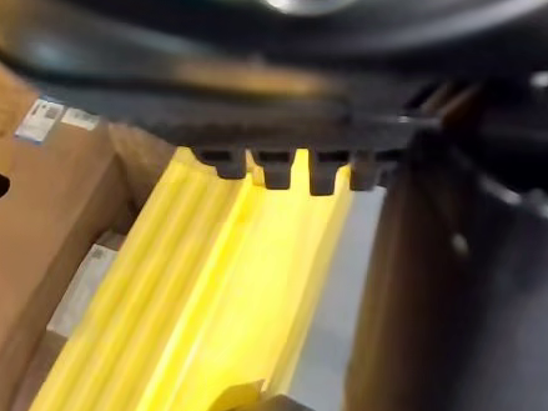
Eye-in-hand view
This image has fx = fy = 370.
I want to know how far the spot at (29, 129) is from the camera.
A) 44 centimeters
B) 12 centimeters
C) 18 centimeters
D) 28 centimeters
A

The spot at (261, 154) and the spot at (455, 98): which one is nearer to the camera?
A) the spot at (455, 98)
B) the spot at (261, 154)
A

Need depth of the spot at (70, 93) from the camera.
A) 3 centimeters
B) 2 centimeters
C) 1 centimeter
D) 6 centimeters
D

